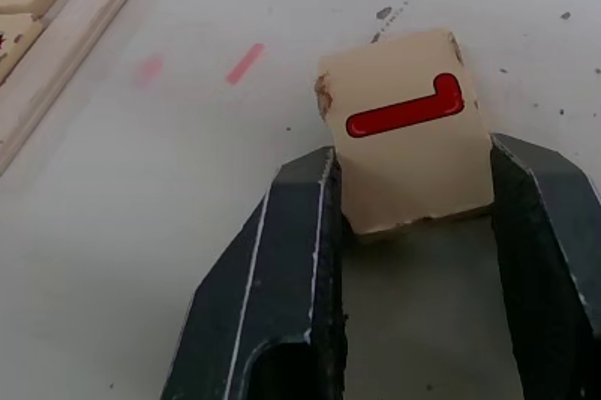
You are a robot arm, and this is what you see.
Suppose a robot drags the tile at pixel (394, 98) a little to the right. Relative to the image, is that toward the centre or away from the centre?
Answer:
Away from the centre.
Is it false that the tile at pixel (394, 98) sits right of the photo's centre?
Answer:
No.
